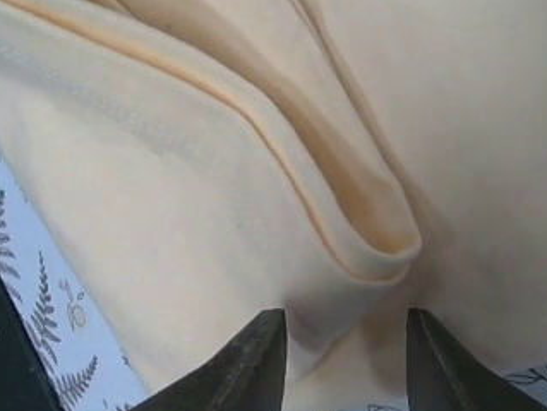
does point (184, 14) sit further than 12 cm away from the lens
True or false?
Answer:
True
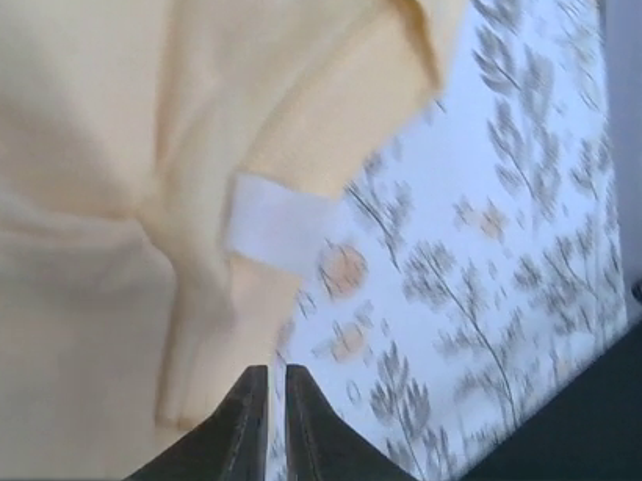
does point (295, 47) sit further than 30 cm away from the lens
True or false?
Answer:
False
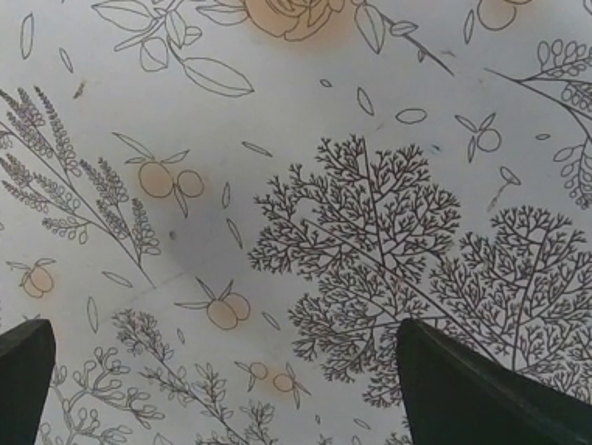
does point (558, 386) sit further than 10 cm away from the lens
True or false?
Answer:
True
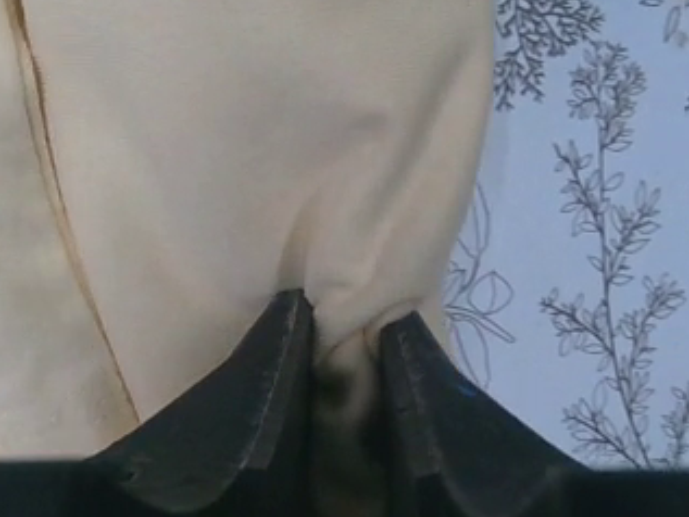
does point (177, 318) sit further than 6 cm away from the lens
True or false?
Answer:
True
